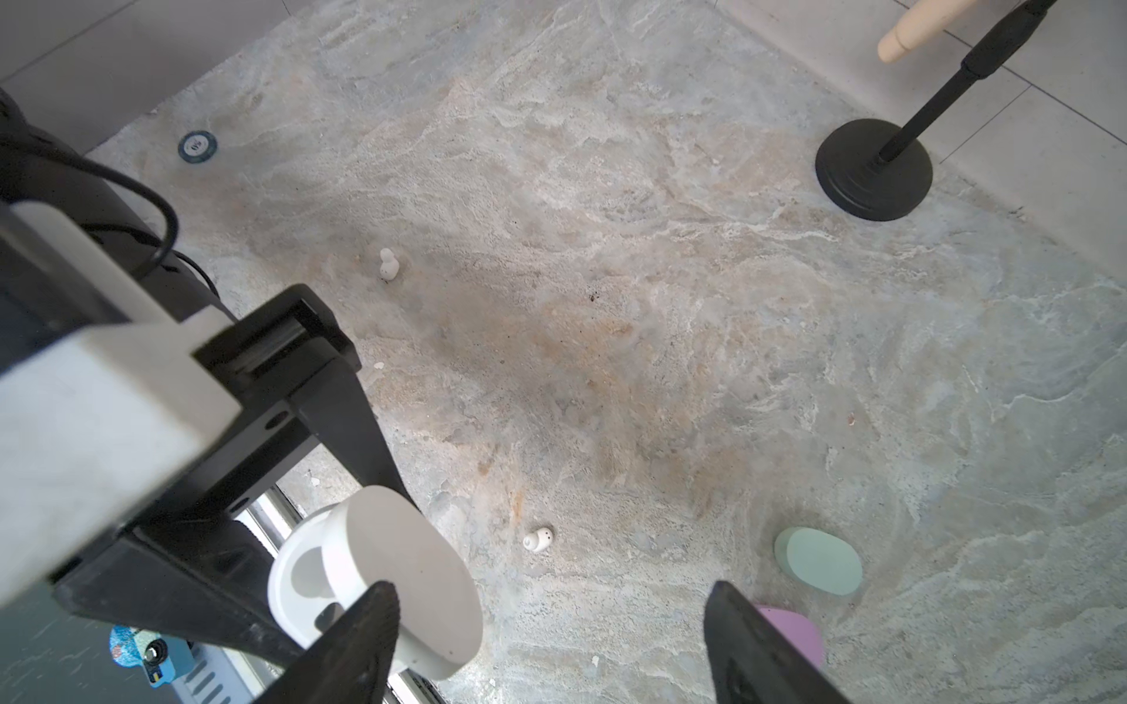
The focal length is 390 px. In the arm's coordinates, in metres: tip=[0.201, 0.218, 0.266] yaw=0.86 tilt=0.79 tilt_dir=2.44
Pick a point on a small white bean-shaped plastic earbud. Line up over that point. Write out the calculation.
Small white bean-shaped plastic earbud: at (537, 538)
Going straight down, the gripper lands at: (539, 547)
Gap right in the picture ≈ -0.002 m
Gap up in the picture ≈ 0.007 m
Picture right, in the arm's axes = (cos(yaw), sin(yaw)) = (cos(0.86), sin(0.86)) = (0.652, 0.758)
Picture up, in the arm's axes = (-sin(yaw), cos(yaw)) = (-0.758, 0.652)
Move = gap right × picture right + gap up × picture up = -0.002 × (0.652, 0.758) + 0.007 × (-0.758, 0.652) = (-0.007, 0.003) m
Goal = tip + move = (0.201, 0.218) + (-0.007, 0.003) = (0.194, 0.221) m
Distance to move = √((-0.007)² + 0.003²) = 0.008 m
Lined up before moving (within 0.02 m)? 0.008 < 0.02, so yes
